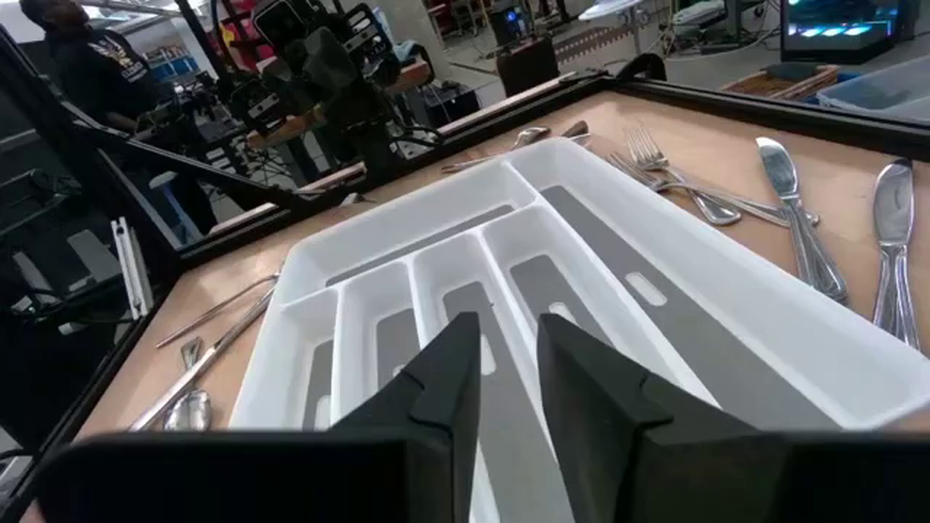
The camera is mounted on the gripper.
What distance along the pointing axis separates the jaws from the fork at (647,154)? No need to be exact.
39 cm.

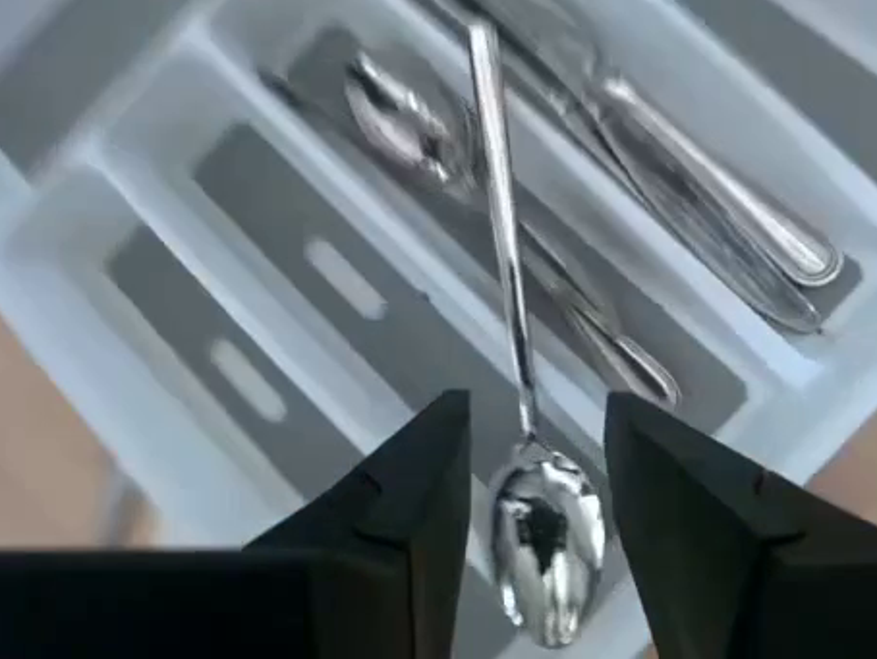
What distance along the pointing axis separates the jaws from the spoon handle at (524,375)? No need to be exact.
12 cm.

